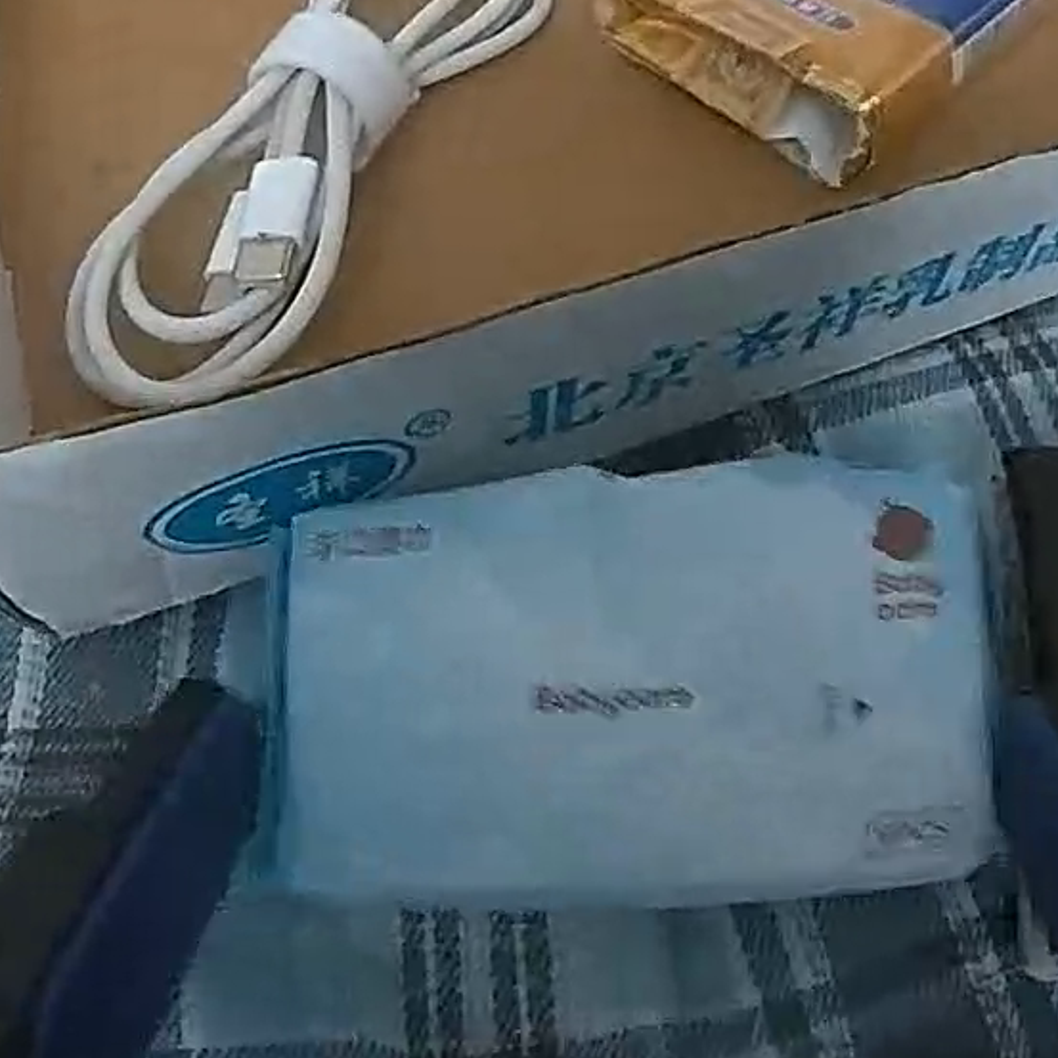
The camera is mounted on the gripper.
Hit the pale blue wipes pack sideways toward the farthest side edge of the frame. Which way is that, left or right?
Left.
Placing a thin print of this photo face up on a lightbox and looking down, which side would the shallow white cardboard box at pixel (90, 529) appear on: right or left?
Left.
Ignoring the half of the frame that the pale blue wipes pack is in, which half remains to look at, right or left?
Left.
